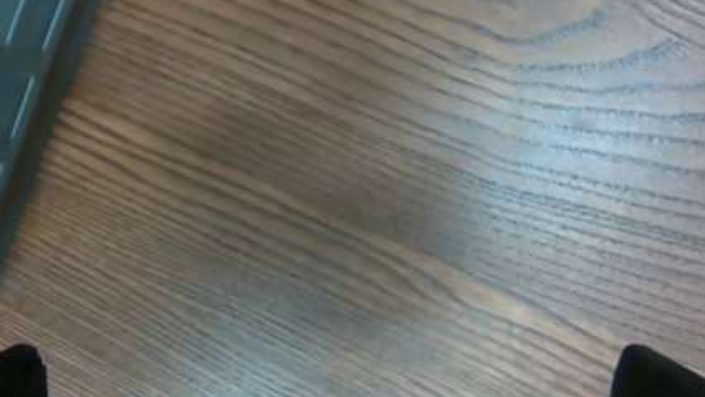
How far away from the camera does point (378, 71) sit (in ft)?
0.76

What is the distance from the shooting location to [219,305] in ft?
0.82

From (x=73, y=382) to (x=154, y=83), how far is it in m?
0.16

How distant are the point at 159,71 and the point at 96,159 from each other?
5.2 centimetres

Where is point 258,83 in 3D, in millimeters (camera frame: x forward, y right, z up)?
(235, -42, 51)

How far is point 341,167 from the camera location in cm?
23.8

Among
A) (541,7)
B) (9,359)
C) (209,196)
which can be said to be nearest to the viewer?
(9,359)

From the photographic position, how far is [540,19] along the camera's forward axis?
0.731 ft

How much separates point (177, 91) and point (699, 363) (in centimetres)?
25.7

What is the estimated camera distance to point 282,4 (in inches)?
9.03

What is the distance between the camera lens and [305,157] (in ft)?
0.78

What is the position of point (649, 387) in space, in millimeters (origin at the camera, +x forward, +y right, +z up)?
(80, 43, -27)

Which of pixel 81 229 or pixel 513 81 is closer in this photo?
pixel 513 81

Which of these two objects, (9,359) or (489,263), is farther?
(489,263)

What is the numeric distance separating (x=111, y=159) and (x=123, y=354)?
9.6 cm

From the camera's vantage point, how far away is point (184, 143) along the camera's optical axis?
0.24 meters

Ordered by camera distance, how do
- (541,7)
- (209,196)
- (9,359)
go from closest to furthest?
(9,359) < (541,7) < (209,196)

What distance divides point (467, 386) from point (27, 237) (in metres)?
0.22

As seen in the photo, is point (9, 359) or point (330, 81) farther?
point (330, 81)

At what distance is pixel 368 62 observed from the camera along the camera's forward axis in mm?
230

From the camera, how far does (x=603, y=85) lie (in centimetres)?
22.5

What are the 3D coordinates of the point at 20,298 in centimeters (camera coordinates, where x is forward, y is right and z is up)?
(25.9, -16.6, -5.0)

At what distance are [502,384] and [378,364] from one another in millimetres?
56
